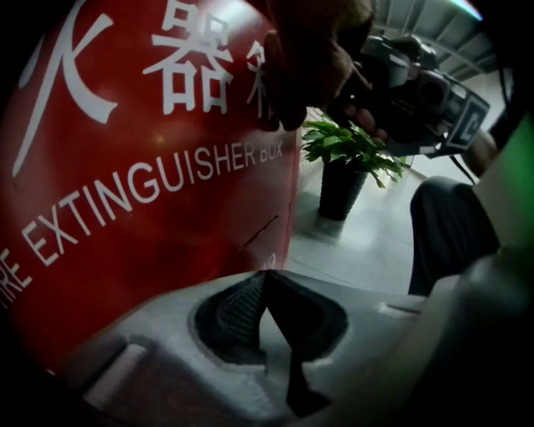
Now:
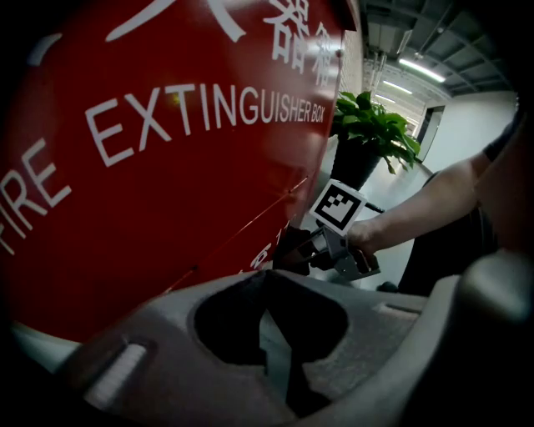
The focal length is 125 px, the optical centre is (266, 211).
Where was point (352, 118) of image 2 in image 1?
[332, 138]
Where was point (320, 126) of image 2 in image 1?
[281, 161]
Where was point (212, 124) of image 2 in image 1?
[106, 219]
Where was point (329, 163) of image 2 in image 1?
[318, 186]
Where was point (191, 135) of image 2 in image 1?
[91, 234]
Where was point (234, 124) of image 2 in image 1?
[129, 209]
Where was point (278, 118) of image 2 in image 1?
[195, 179]
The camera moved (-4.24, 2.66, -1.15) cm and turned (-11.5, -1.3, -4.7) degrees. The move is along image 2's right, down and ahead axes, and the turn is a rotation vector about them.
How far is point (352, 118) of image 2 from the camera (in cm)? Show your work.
In image 1: (332, 138)
Lens distortion: too large to triangulate
Estimated depth ≈ 37.3 cm
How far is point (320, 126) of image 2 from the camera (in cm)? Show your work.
In image 1: (281, 161)
Lens distortion: too large to triangulate
Estimated depth ≈ 13.1 cm
